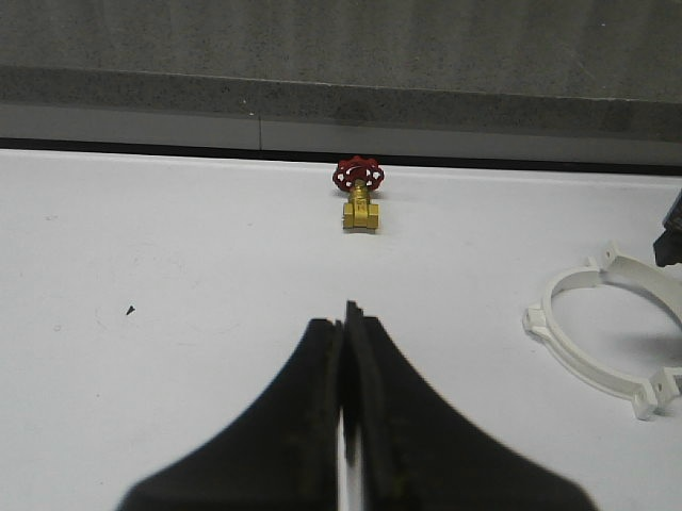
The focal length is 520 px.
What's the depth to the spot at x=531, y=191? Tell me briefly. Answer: 22.7in or so.
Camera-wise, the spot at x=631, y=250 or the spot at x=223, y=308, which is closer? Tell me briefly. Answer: The spot at x=223, y=308 sits closer.
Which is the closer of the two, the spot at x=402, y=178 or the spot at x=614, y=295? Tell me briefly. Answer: The spot at x=614, y=295 is closer to the camera.
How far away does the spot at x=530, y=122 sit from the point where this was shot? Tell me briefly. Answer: Around 22.2in.
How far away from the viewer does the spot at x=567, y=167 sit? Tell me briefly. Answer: Its depth is about 24.2in.
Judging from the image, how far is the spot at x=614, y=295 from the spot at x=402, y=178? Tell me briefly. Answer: Around 9.5in, point to point.
